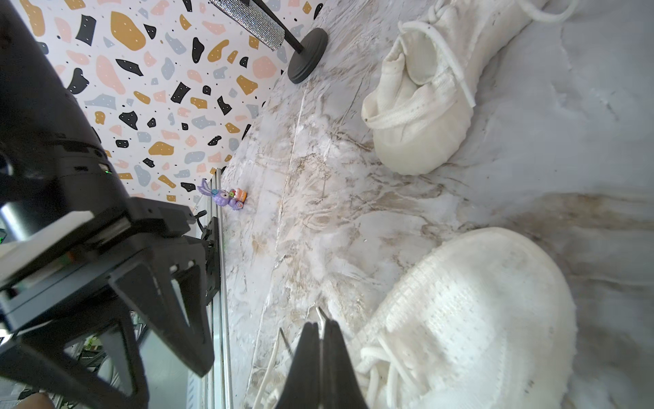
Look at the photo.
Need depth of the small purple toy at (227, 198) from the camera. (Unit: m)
0.463
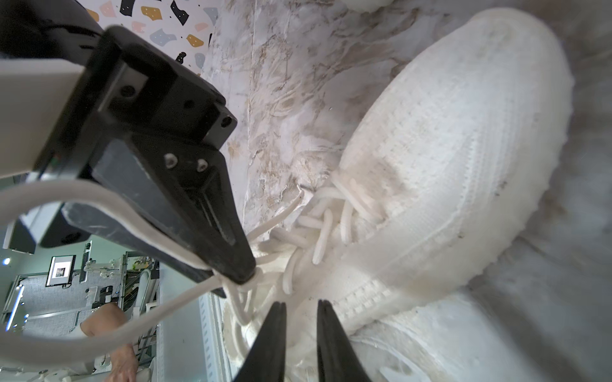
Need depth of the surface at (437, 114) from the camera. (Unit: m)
0.091
